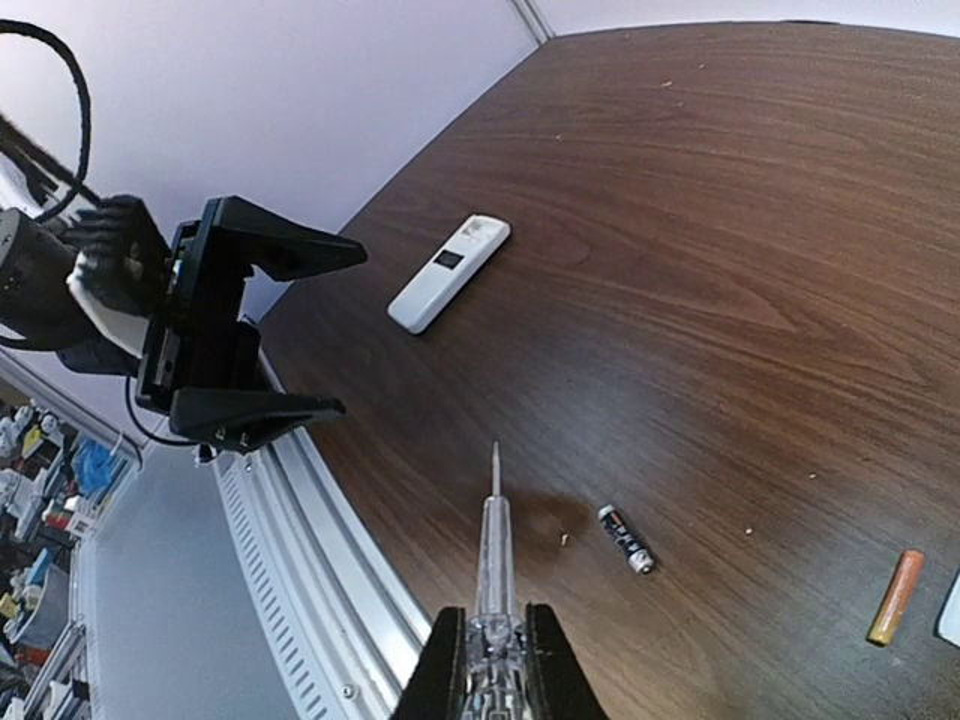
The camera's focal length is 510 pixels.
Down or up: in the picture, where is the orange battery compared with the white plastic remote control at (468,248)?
down
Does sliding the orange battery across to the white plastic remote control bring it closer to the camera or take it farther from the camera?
farther
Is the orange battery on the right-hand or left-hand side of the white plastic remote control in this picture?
right
